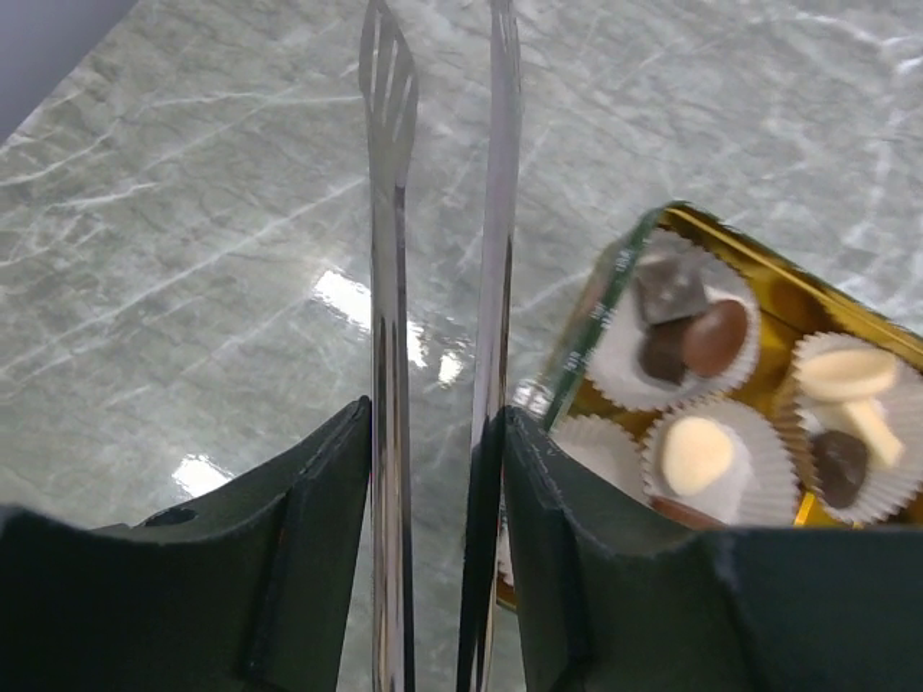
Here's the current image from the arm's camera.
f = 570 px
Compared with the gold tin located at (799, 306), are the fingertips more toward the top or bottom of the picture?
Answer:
Bottom.
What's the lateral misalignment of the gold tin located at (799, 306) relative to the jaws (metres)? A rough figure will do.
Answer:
right by 0.16
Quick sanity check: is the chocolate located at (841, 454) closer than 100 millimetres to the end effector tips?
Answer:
No.
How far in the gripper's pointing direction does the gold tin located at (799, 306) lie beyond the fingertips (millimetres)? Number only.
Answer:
94
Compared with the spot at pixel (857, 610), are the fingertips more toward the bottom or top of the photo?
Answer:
Top.
